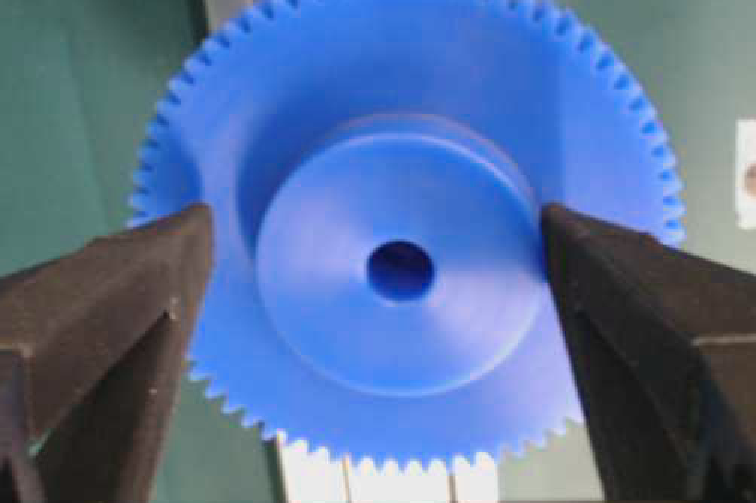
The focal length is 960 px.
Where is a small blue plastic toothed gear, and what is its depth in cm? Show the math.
Location: (377, 133)
Edge pixels: (169, 85), (550, 297)
Size in pixels = sqrt((550 - 169)^2 + (297 - 85)^2) = 436 px
Physical size ≈ 6.9 cm
Depth = focal length * physical size / size in pixels = 960 * 6.9 / 436 = 15.2 cm
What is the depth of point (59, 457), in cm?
12.9
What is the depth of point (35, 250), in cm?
28.6
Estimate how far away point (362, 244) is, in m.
0.147
